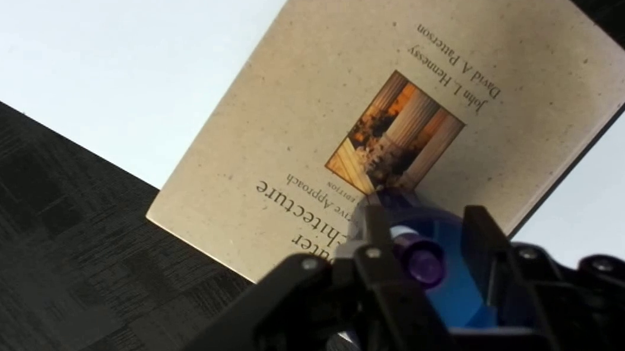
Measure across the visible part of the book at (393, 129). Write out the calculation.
Actual span ≈ 18.8 cm
Edges: (261, 41), (524, 217)
Span in the image = sqrt((524 - 261)^2 + (217 - 41)^2) = 316 px
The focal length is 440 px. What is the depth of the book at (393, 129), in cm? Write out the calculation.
Depth = focal length * actual span / span in the image = 440 * 18.8 / 316 = 26.2 cm
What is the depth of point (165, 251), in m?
1.015
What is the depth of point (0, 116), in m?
0.918
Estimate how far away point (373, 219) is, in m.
0.152
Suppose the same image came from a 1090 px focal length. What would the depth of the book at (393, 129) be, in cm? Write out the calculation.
Depth = focal length * actual span / span in the image = 1090 * 18.8 / 316 = 64.8 cm
